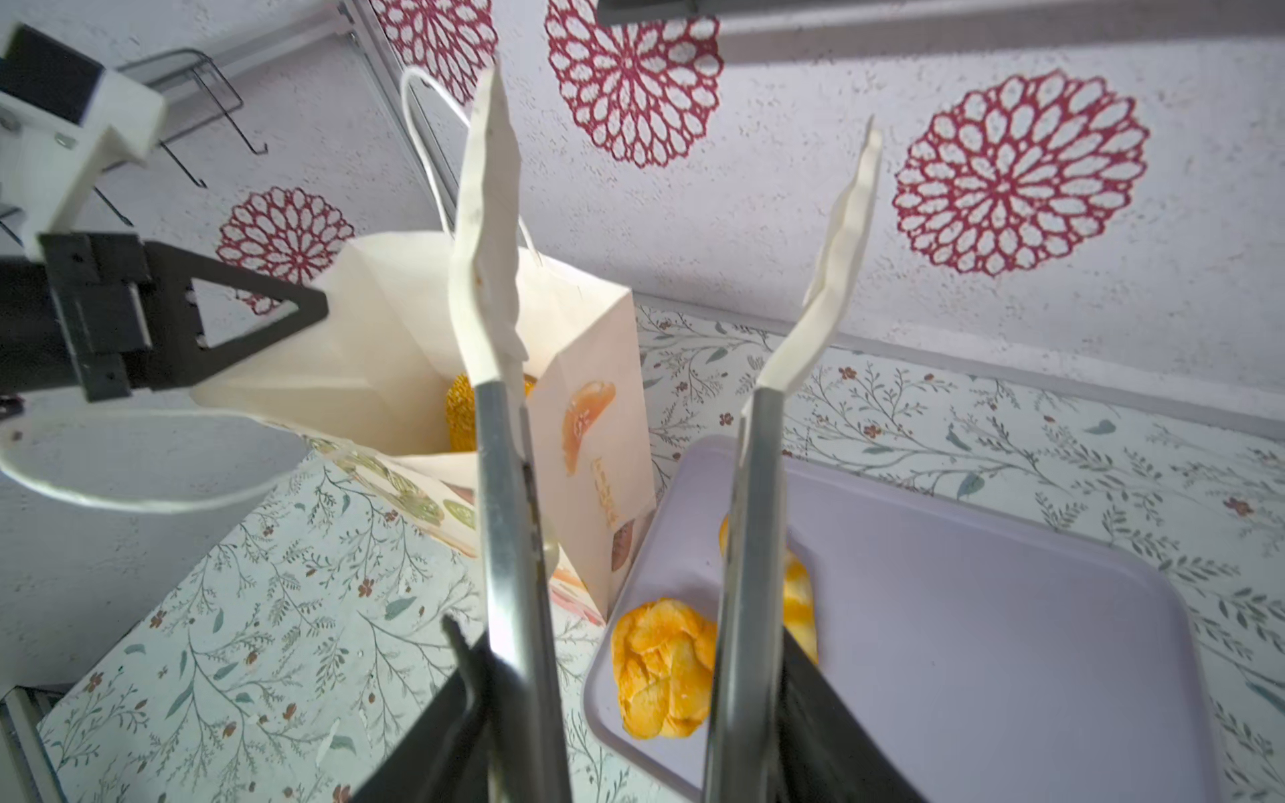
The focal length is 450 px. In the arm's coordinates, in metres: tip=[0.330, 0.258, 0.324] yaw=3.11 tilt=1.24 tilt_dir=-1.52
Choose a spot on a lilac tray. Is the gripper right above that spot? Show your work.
Lilac tray: pixel (1010, 662)
Going straight down, the gripper lands at: (738, 788)
Offset right in the picture ≈ 0.202 m
Offset up in the picture ≈ 0.060 m
Picture right, in the arm's axes = (cos(yaw), sin(yaw)) = (cos(3.11), sin(3.11)) = (-1.000, 0.032)
Picture up, in the arm's axes = (-sin(yaw), cos(yaw)) = (-0.032, -1.000)
Move = offset right × picture right + offset up × picture up = 0.202 × (-1.000, 0.032) + 0.060 × (-0.032, -1.000) = (-0.204, -0.054) m
Target = tip + move = (0.330, 0.258) + (-0.204, -0.054) = (0.126, 0.204) m
Distance to move = √((-0.204)² + (-0.054)²) = 0.211 m
Lined up (within 0.02 m)? 0.211 ≥ 0.02, so no
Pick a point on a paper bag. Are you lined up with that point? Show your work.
Paper bag: pixel (350, 383)
Going straight down, the gripper lands at: (738, 788)
Offset right in the picture ≈ -0.232 m
Offset up in the picture ≈ 0.203 m
Picture right, in the arm's axes = (cos(yaw), sin(yaw)) = (cos(3.11), sin(3.11)) = (-1.000, 0.032)
Picture up, in the arm's axes = (-sin(yaw), cos(yaw)) = (-0.032, -1.000)
Move = offset right × picture right + offset up × picture up = -0.232 × (-1.000, 0.032) + 0.203 × (-0.032, -1.000) = (0.226, -0.210) m
Target = tip + move = (0.330, 0.258) + (0.226, -0.210) = (0.556, 0.048) m
Distance to move = √(0.226² + (-0.210)²) = 0.309 m
Lined up (within 0.02 m)? 0.309 ≥ 0.02, so no
